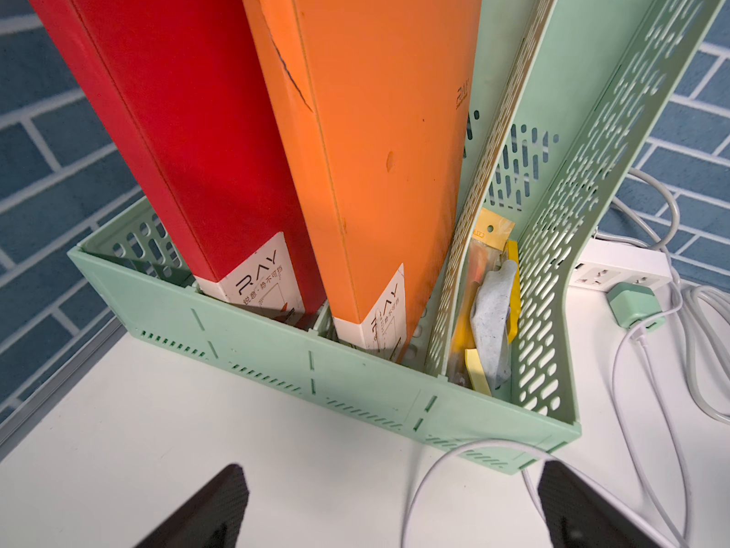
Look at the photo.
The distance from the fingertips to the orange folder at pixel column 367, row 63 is 14 cm.
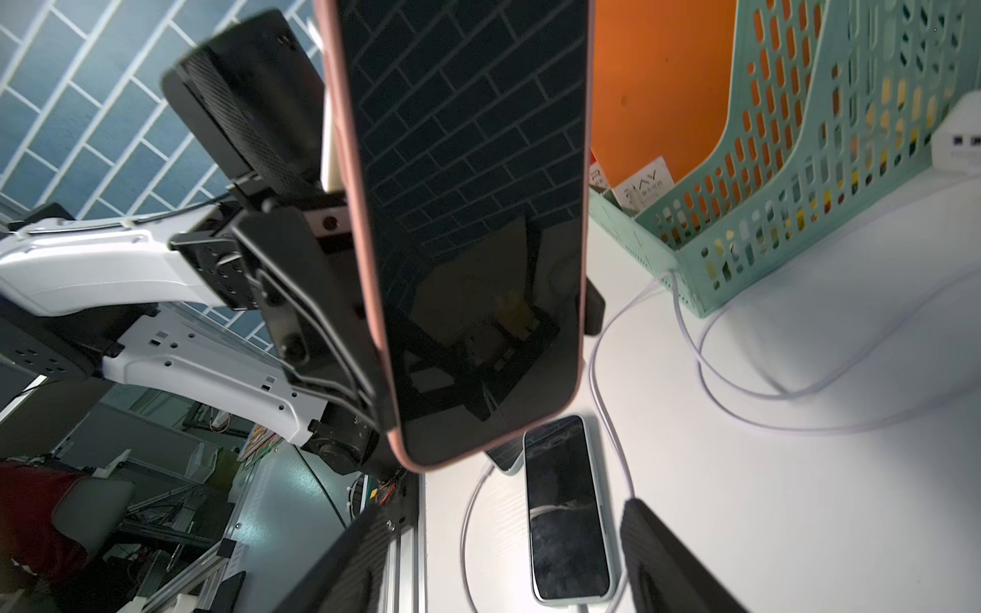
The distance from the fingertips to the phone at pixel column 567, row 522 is 26 cm.
